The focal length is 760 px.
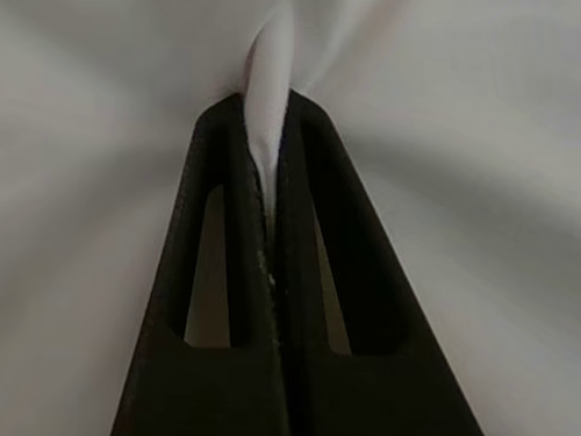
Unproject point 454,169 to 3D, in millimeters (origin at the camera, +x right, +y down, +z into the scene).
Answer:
(28, -9, 138)

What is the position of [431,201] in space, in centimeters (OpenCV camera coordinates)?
(2.4, -0.3, 13.8)

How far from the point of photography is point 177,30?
136mm

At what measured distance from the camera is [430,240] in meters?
0.137

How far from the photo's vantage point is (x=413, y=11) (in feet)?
0.468

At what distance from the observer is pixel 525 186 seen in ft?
0.453

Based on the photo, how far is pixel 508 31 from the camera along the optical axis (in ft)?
0.474

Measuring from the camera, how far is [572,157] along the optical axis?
0.141 m

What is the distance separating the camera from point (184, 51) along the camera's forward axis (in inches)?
5.36

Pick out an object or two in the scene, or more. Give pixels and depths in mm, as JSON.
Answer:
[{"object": "duvet", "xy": [289, 28], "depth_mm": 137}]

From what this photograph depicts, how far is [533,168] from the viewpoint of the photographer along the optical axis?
0.139m
